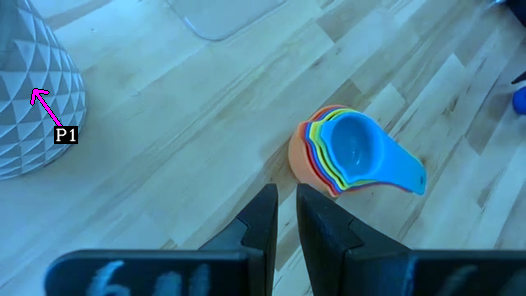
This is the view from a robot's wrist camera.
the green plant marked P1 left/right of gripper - left
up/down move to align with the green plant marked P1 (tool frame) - up: 1.4in
